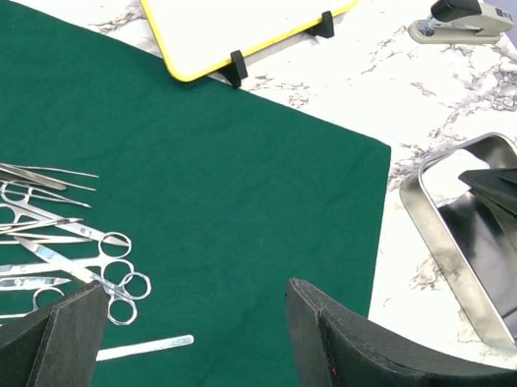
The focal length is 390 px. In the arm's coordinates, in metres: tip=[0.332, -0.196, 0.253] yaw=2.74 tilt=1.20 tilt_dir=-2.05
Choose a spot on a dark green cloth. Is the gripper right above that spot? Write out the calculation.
Dark green cloth: pixel (240, 193)
Where the gripper would land: (158, 334)
Gap right in the image ≈ 0.084 m
Gap up in the image ≈ 0.152 m
Image right, in the arm's axes = (cos(yaw), sin(yaw)) = (cos(2.74), sin(2.74)) = (-0.920, 0.391)
Image up, in the arm's axes = (-sin(yaw), cos(yaw)) = (-0.391, -0.920)
Move = gap right * image right + gap up * image up = 0.084 * (-0.920, 0.391) + 0.152 * (-0.391, -0.920) = (-0.137, -0.107) m
New position = tip + move = (0.332, -0.196) + (-0.137, -0.107) = (0.195, -0.303) m
Length of the move = sqrt((-0.137)^2 + (-0.107)^2) = 0.174 m
Lined up (within 0.02 m)? 0.174 >= 0.02, so no
